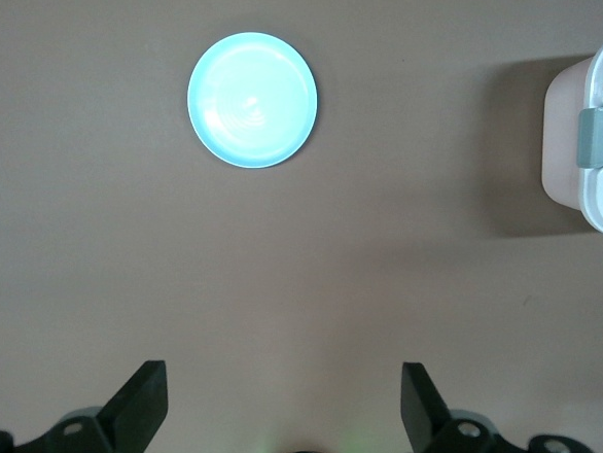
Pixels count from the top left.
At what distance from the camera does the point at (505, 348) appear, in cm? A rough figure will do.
It's 65 cm away.
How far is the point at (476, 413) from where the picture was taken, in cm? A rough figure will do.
About 68 cm from the camera.
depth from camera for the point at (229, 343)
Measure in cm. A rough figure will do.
The camera is 67 cm from the point at (229, 343).
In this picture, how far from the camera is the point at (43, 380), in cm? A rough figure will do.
The point at (43, 380) sits about 69 cm away.
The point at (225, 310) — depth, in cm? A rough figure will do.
About 65 cm from the camera.
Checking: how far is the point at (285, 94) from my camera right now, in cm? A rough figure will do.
58 cm.
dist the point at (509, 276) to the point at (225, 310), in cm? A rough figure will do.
Best guess: 46 cm.
